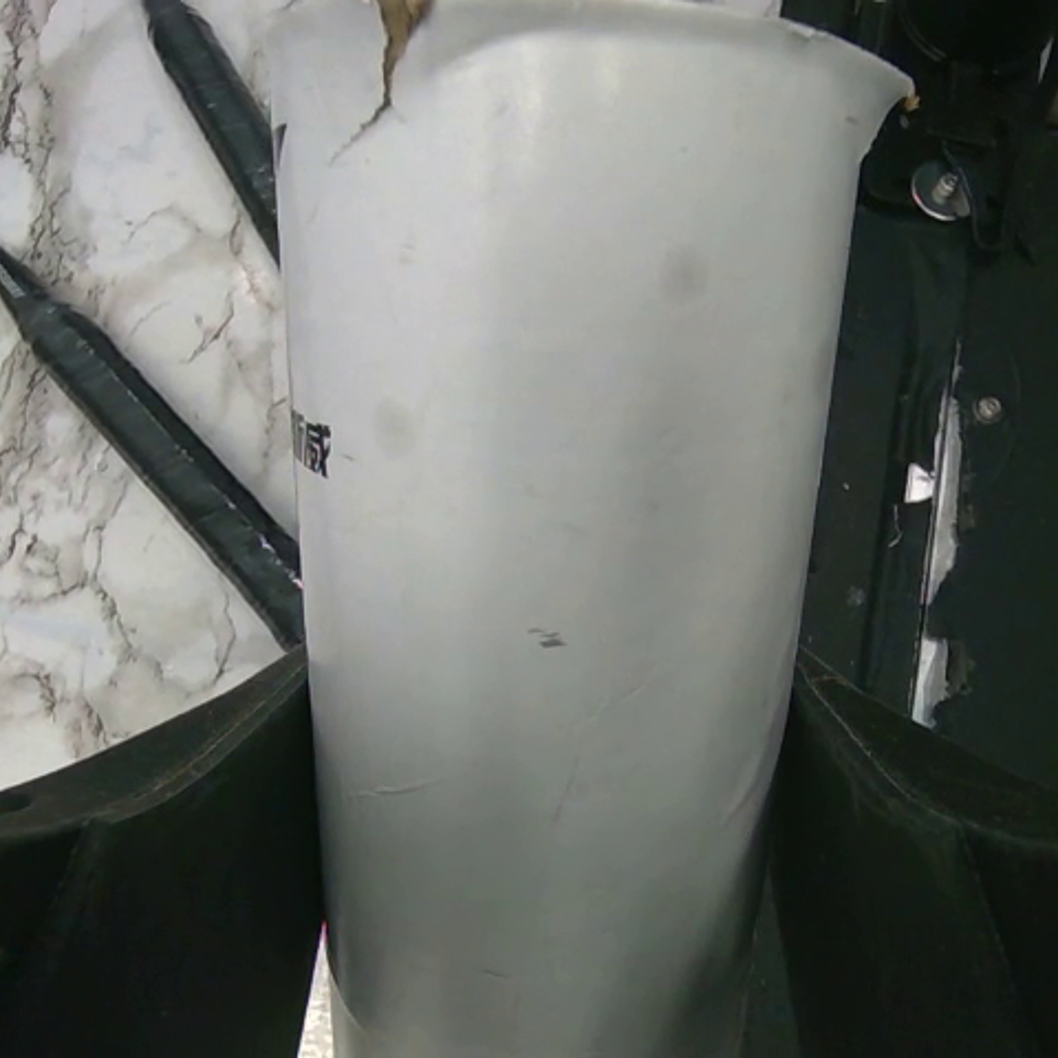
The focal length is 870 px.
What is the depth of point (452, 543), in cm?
8.0
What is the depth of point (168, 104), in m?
0.359
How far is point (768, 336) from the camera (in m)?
0.079
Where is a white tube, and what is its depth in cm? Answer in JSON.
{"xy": [569, 265], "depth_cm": 7.1}
